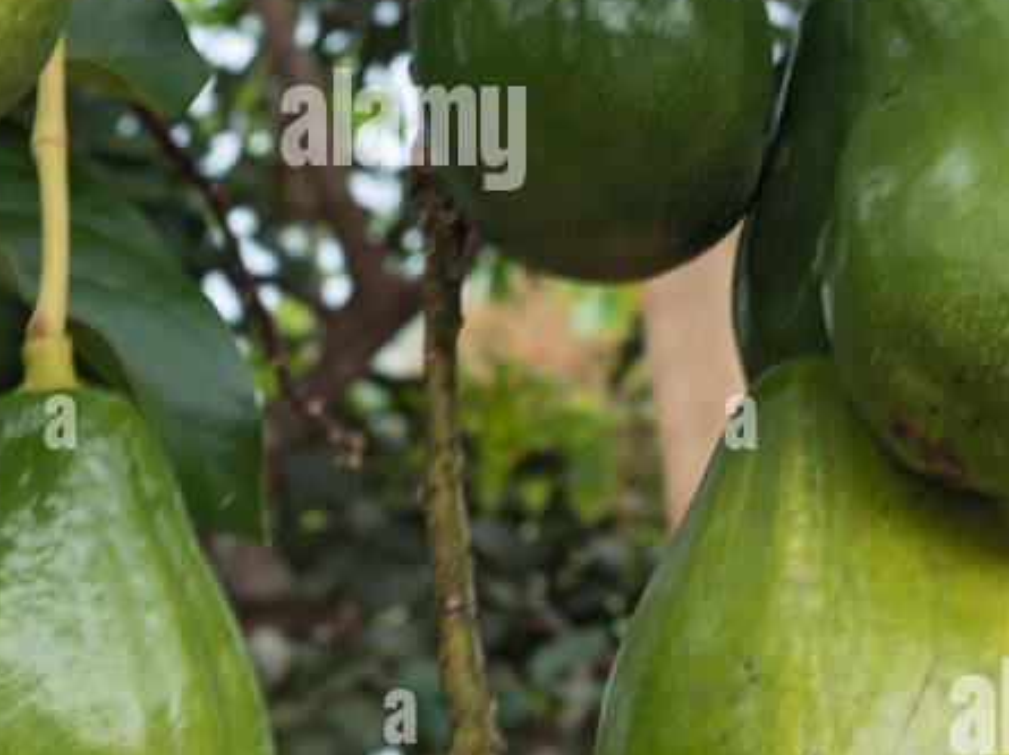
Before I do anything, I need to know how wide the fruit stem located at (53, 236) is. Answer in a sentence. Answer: I'd estimate 0.6 cm.
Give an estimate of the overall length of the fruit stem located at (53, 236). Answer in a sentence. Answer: That's around 6.6 cm.
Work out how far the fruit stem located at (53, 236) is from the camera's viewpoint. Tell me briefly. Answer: 84.1 cm.
